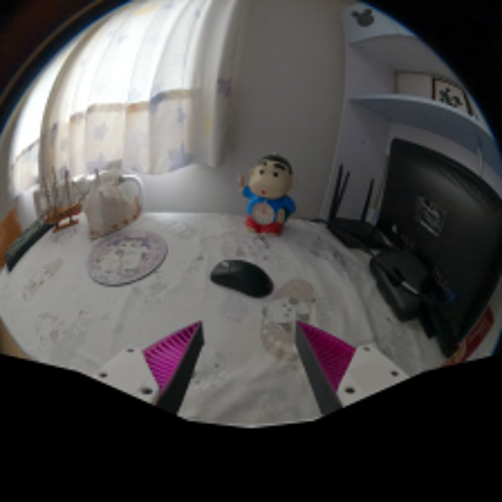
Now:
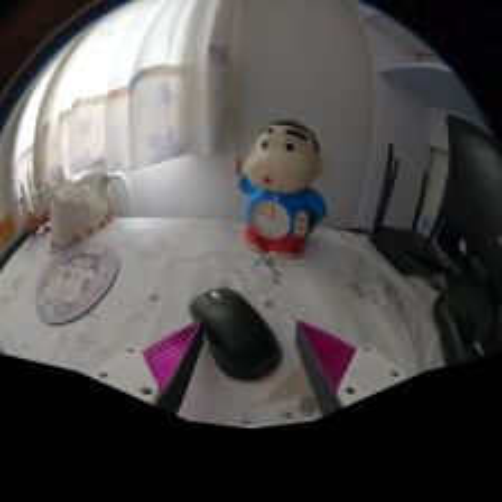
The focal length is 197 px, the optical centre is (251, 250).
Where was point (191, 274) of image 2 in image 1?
[218, 245]
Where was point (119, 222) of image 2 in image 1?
[148, 216]
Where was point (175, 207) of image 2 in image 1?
[180, 204]
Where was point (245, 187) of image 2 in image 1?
[246, 194]
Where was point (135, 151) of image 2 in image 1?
[156, 160]
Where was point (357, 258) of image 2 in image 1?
[316, 237]
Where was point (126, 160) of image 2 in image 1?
[144, 166]
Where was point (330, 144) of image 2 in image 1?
[301, 158]
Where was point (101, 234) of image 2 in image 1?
[137, 224]
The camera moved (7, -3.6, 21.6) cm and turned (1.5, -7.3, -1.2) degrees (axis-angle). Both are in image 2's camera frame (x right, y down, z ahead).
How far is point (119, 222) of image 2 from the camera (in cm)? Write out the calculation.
Same point in image 1: (148, 216)
Lens distortion: too large to triangulate
Estimated depth ≈ 41.0 cm
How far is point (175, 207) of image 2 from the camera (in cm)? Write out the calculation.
Same point in image 1: (180, 204)
Lens distortion: small
Corrected for the turn = (180, 204) rotated by (-1.5, 7.3, 1.2) degrees = (208, 210)
Parallax in x = 208 - 175 = 33 px
Pixels from centre = 208 - 251 = -43 px
Depth = (focal length × move right - pixels from centre × move ahead) / parallax = (197 × 7 - (-43) × 21.6) / 33 = (1379 - (-928.8)) / 33 = 2307.8 / 33 = 69.9 cm
